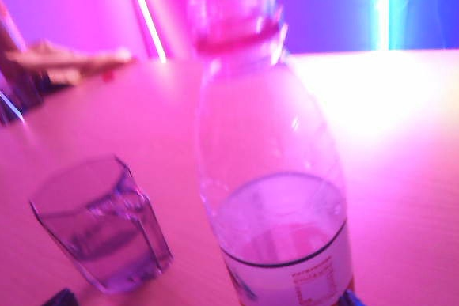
(1) For my lab report, what is the width of the mug at (104, 224)? (Unit: centimeters) Leave out the unit.
Solution: 7.9
(2) Could you estimate how far the mug at (104, 224) is from the camera? (Unit: centimeters) Leave out the unit.
Solution: 27.7
(3) The length of the mug at (104, 224) is what? (Unit: centimeters) Leave out the unit.
Solution: 12.4
(4) What's the distance to the bottle at (278, 211) from the camera position? (Unit: centimeters) Leave out the unit.
Solution: 14.8
(5) In the actual world, the bottle at (278, 211) is how far from the mug at (104, 224)? (Unit: centimeters) Leave out the unit.
Solution: 17.9
